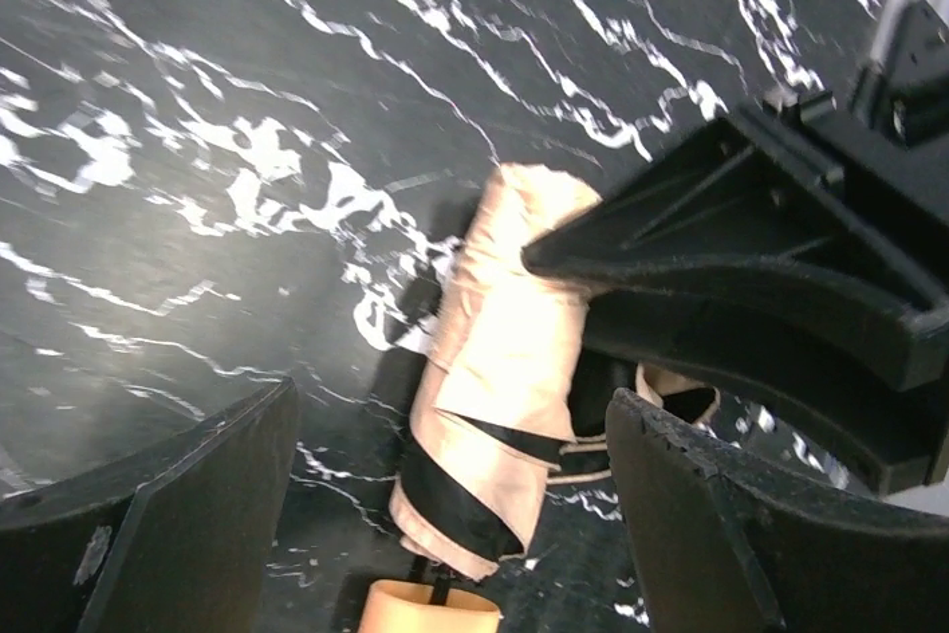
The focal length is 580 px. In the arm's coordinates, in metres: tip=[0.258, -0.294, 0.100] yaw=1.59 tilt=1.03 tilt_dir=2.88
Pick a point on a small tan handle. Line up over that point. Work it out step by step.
Small tan handle: at (401, 620)
Going straight down, the gripper lands at: (359, 391)
Gap right in the picture ≈ 0.009 m
Gap up in the picture ≈ -0.077 m
Picture right, in the arm's axes = (cos(yaw), sin(yaw)) = (cos(1.59), sin(1.59)) = (-0.019, 1.000)
Picture up, in the arm's axes = (-sin(yaw), cos(yaw)) = (-1.000, -0.019)
Move = gap right * picture right + gap up * picture up = 0.009 * (-0.019, 1.000) + (-0.077) * (-1.000, -0.019) = (0.077, 0.010) m
New position = tip + move = (0.258, -0.294) + (0.077, 0.010) = (0.335, -0.284) m
Distance to move = sqrt(0.077^2 + 0.010^2) = 0.078 m
Lined up already (within 0.02 m)? 0.078 >= 0.02, so no
